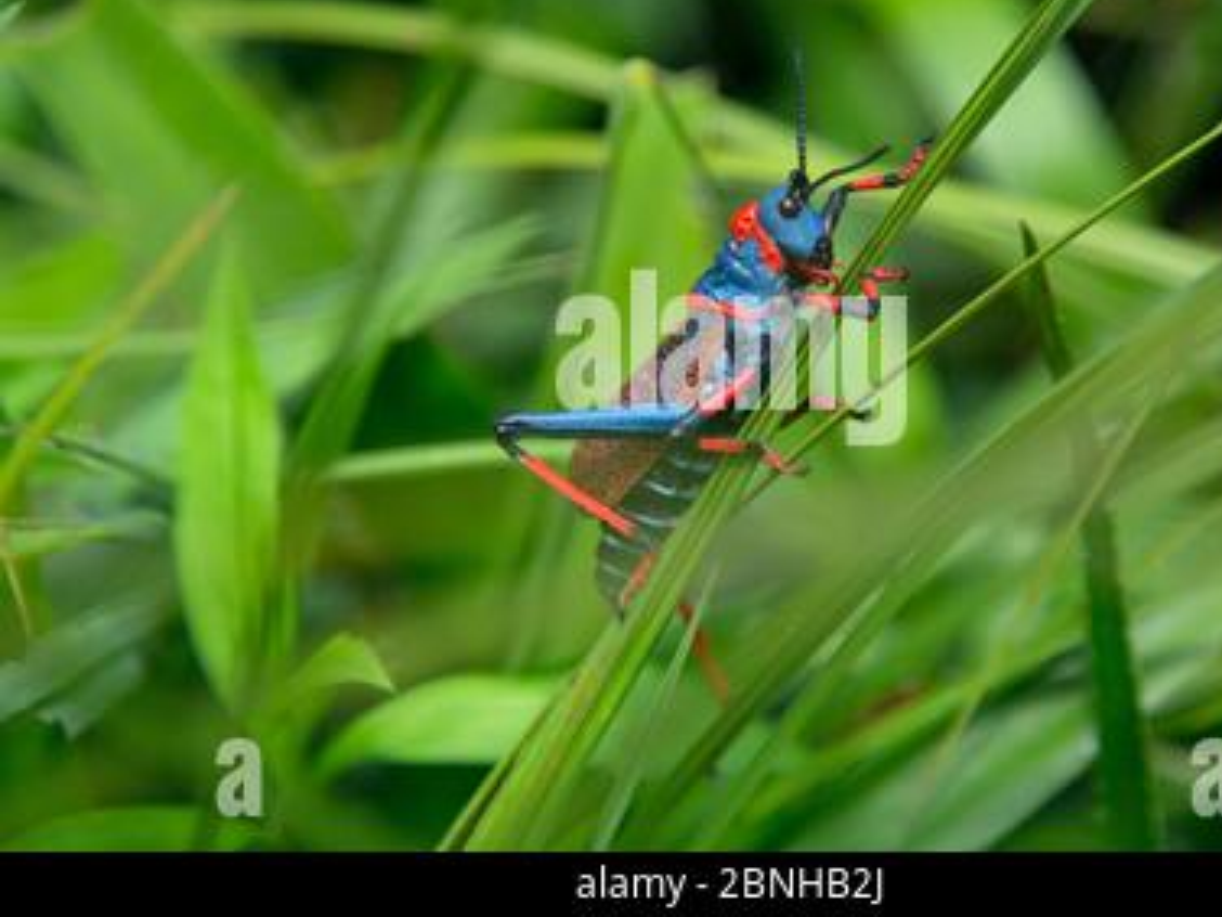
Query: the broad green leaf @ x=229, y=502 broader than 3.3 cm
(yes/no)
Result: no
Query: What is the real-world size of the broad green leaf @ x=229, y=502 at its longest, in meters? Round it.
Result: 0.06
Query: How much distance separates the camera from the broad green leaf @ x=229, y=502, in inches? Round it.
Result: 17
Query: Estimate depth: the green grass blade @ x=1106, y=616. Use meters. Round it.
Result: 0.44
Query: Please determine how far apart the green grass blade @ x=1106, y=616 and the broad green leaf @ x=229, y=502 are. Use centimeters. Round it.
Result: 12
